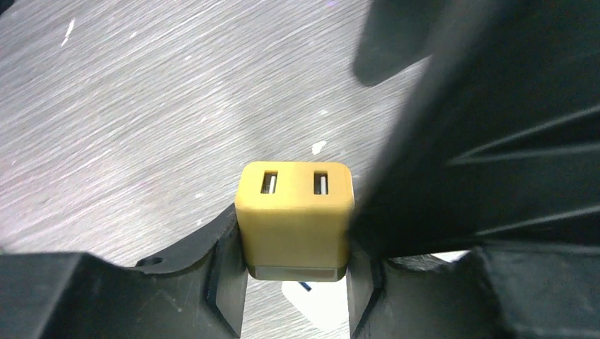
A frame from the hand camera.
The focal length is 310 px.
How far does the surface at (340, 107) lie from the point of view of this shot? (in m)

Close to 0.24 m.

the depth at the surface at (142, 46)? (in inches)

Around 10 in.

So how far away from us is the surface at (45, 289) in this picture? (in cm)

About 3 cm from the camera.

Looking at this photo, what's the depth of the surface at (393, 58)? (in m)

Its depth is about 0.13 m.

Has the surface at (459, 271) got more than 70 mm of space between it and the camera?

No.

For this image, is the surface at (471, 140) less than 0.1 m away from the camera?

Yes.

